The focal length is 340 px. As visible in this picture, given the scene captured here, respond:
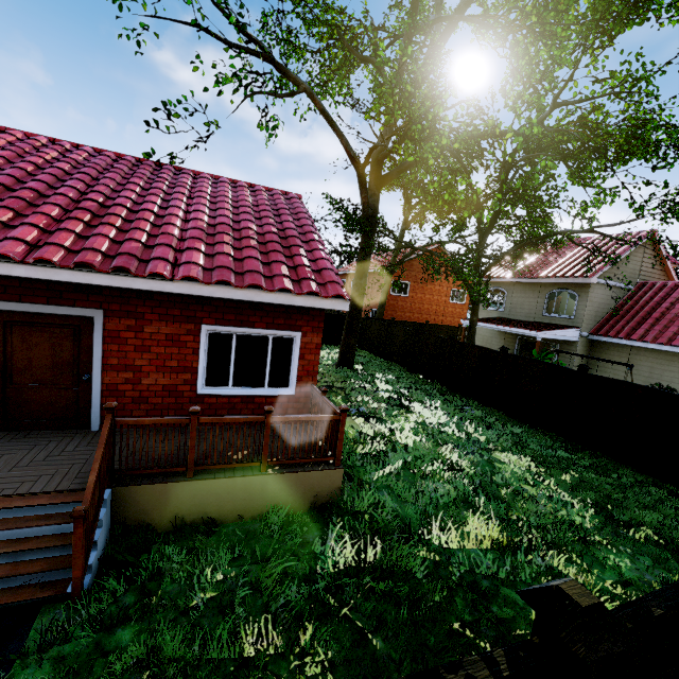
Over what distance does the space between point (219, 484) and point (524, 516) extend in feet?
18.5

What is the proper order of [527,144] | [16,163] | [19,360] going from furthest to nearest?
[527,144]
[16,163]
[19,360]

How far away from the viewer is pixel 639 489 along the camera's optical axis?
7.98m

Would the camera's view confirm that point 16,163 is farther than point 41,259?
Yes

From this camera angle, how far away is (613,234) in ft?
69.4

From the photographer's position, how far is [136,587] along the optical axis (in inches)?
158

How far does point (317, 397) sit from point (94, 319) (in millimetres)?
4350

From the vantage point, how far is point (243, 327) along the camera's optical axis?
6953 mm

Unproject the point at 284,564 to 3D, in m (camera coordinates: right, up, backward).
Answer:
(-0.69, -2.84, -4.28)

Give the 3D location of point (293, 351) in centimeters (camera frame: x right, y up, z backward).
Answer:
(-101, -27, -742)

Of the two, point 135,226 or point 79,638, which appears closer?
point 79,638

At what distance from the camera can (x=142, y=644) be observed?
337cm

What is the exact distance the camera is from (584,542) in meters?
5.95

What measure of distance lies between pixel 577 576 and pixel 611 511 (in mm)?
2651

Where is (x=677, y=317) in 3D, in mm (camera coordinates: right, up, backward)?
(16656, 1072, -16734)

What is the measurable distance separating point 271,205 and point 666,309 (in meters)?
20.4

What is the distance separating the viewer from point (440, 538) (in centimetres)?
554

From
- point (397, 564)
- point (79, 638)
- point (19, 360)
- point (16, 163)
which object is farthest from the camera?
point (16, 163)

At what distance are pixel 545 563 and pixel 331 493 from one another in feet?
11.5

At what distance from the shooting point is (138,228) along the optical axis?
6.55 meters

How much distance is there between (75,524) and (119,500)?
1.22 m

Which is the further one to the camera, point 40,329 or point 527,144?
point 527,144

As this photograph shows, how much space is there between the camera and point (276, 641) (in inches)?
142
